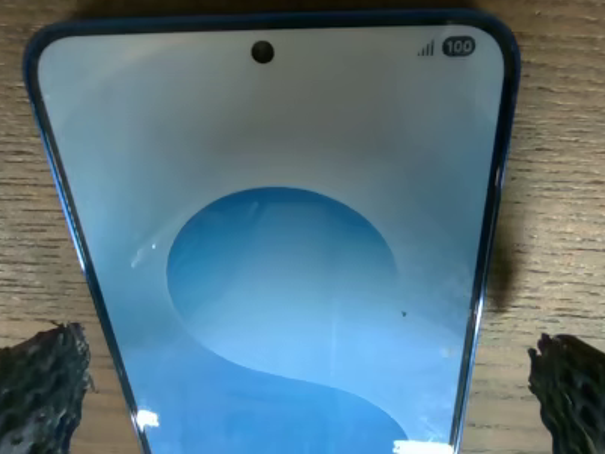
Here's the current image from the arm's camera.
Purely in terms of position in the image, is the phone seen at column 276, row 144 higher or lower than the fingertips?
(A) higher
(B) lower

(A)

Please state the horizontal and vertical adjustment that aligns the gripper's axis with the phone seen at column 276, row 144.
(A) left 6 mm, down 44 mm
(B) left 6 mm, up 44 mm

(B)

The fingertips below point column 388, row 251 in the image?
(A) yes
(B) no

(A)

